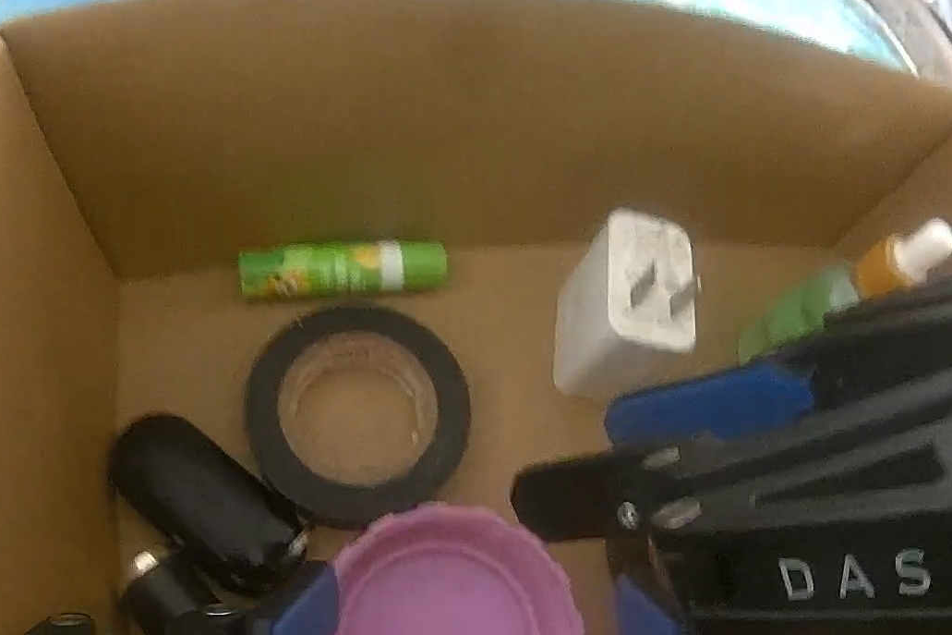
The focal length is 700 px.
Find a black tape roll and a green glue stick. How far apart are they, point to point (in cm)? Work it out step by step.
Black tape roll: at (360, 416), depth ≈ 19.5 cm
Green glue stick: at (345, 270), depth ≈ 20.5 cm
Difference across the image ≈ 4.5 cm
Depth difference = 20.5 - 19.5 = 1.0 cm
Straight-line distance = √(difference across the image² + depth difference²) = √(4.5² + 1.0²) = 4.6 cm
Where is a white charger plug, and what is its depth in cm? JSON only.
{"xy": [621, 314], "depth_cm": 18.3}
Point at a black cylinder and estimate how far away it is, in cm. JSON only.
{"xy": [207, 510], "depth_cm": 17.3}
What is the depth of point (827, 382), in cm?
14.6
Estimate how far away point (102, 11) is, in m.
0.108
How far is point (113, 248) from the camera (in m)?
0.182
